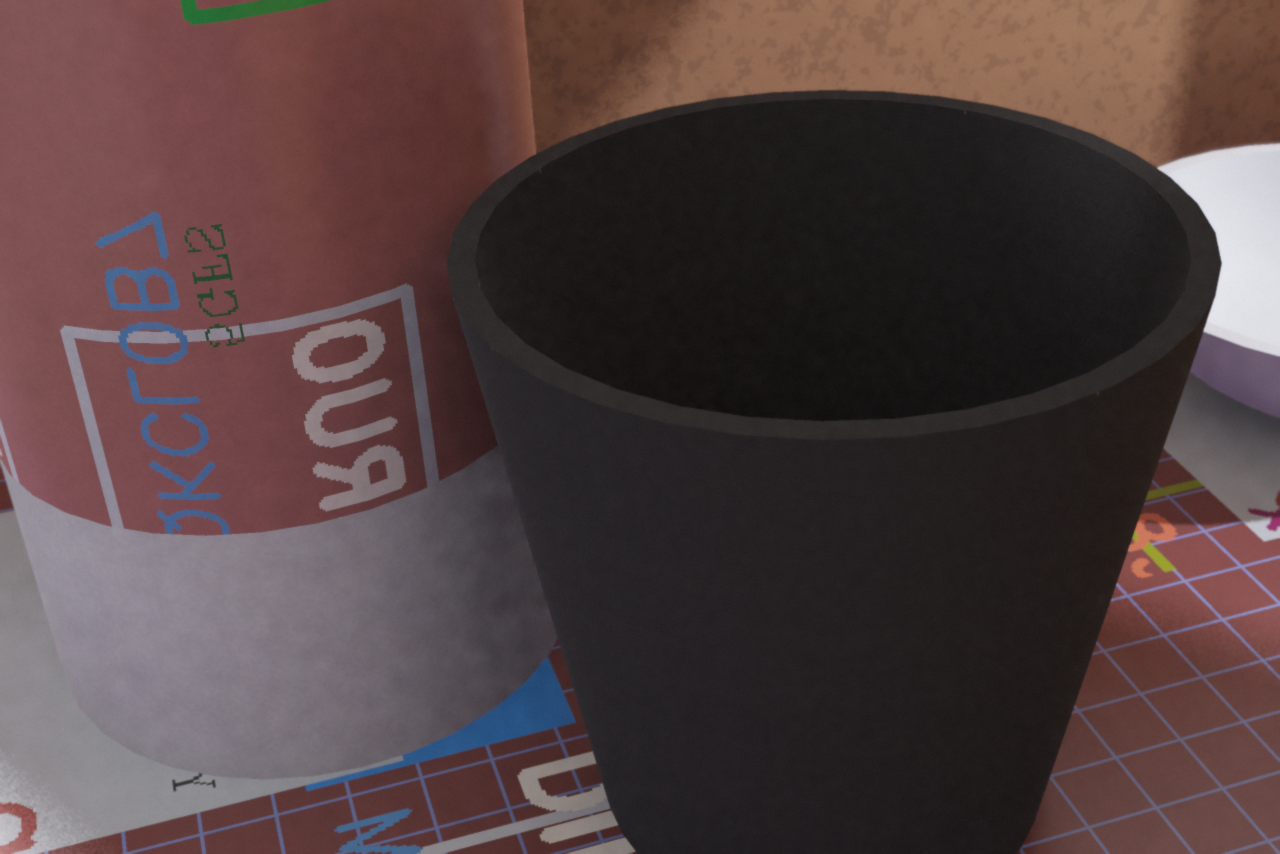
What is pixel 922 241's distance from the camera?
218 mm

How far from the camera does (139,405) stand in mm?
196

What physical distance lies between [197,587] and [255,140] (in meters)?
0.060

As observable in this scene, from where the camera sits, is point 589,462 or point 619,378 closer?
point 589,462

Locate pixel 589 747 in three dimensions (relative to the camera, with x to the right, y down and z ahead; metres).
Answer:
(-0.007, 0.043, 0.229)

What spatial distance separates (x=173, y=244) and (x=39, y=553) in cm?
6.0

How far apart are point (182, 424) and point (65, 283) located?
0.067ft

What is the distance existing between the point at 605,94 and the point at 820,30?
0.134ft

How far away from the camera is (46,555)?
0.725ft

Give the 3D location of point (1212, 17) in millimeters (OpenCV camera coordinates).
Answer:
(111, -79, 331)

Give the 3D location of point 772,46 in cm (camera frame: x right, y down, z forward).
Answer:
(2.3, -6.7, 30.3)

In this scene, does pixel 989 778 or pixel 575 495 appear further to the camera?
pixel 989 778

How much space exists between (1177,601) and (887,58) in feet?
0.384

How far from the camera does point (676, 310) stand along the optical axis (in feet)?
0.725

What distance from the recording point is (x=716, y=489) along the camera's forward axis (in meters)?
0.156

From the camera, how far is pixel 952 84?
1.048 feet

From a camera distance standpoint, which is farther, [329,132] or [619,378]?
[619,378]

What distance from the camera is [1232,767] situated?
0.220 metres

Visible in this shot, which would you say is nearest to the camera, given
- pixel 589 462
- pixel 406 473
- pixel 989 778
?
pixel 589 462

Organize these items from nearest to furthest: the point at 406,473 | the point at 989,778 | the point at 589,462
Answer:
the point at 589,462, the point at 989,778, the point at 406,473

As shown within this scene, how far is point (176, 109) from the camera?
0.176m

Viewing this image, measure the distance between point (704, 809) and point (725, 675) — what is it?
0.025 m

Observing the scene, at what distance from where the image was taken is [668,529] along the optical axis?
162 millimetres
